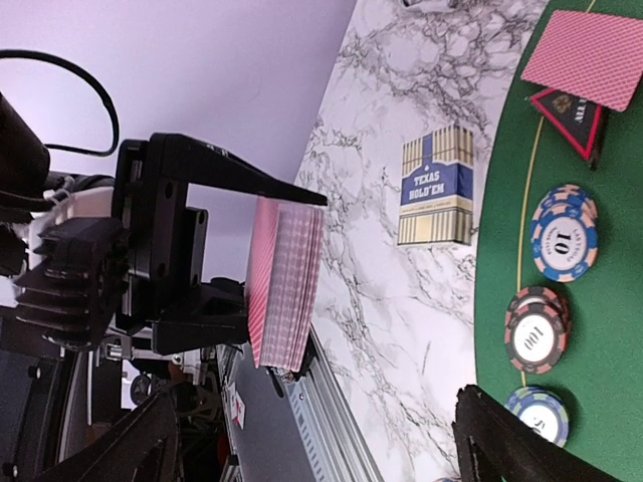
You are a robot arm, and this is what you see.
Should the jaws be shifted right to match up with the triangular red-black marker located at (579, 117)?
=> Yes.
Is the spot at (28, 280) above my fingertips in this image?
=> Yes.
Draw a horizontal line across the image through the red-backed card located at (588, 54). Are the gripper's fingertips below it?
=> Yes.
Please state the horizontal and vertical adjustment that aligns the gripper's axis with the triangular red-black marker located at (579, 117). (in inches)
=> Right by 5.9 inches, then up by 3.3 inches.
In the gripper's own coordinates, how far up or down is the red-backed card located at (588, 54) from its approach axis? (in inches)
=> Up by 4.9 inches.
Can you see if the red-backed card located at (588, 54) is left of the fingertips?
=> No.
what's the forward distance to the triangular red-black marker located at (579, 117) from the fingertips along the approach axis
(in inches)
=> Roughly 3.9 inches.
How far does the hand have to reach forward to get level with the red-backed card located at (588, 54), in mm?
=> Roughly 110 millimetres.
